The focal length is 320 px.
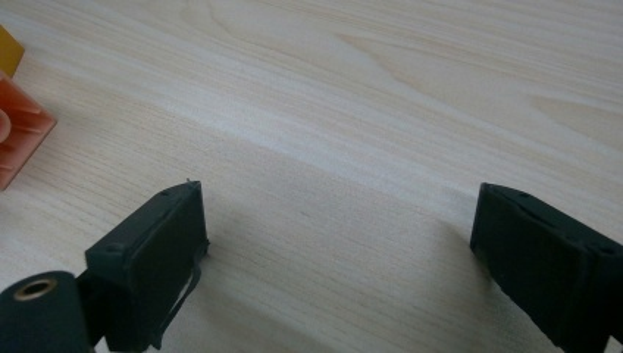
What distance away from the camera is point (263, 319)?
9.1cm

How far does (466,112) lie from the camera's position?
0.419 feet

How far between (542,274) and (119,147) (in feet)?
0.441

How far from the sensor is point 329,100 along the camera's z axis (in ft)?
0.427

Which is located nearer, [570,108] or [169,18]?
[570,108]

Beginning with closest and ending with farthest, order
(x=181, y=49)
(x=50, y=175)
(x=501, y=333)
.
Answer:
(x=501, y=333) < (x=50, y=175) < (x=181, y=49)

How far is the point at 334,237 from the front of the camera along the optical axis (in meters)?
0.103

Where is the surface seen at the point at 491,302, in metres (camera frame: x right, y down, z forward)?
(0.054, 0.037, 0.094)

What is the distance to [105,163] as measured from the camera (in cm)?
11.6

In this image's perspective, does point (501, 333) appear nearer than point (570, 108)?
Yes

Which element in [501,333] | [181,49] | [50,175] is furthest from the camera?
[181,49]

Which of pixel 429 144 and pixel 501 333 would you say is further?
pixel 429 144

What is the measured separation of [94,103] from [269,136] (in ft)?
0.244

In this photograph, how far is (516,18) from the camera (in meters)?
0.155

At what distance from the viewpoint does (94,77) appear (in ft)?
0.448

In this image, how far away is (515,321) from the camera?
92 millimetres

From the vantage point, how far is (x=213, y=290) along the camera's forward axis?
95 mm

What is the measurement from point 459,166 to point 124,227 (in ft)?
0.350

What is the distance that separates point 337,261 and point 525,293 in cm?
4.9

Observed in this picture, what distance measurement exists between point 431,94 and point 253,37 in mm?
84

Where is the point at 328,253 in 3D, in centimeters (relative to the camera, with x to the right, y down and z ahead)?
(0.6, 2.4, 10.1)

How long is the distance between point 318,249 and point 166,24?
5.16 inches

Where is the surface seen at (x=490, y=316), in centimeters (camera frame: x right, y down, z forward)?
(5.2, 4.1, 9.2)
